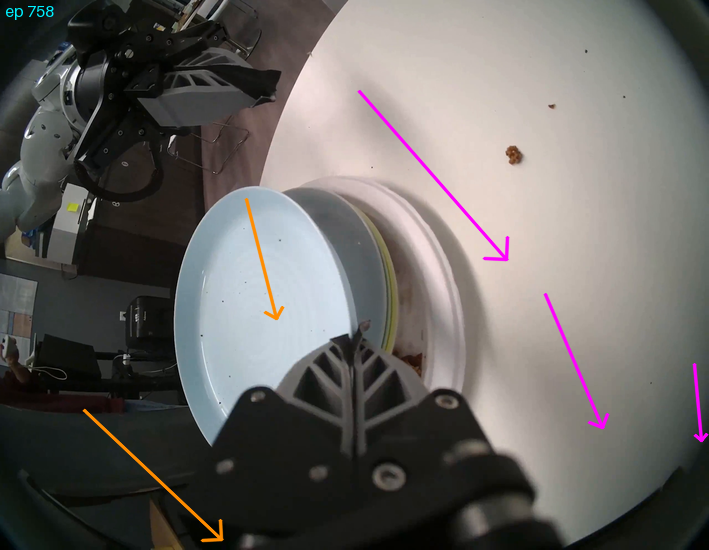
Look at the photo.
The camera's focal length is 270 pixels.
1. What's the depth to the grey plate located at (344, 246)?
around 6.1 inches
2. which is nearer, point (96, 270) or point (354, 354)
point (354, 354)
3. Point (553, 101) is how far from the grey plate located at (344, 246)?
around 6.2 inches
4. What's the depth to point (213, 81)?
around 5.2 inches
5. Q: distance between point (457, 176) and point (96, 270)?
around 99.1 inches
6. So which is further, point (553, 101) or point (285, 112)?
point (285, 112)
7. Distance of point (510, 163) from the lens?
around 6.0 inches
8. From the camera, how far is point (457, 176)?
around 6.8 inches
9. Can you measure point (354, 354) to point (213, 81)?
around 6.2 inches
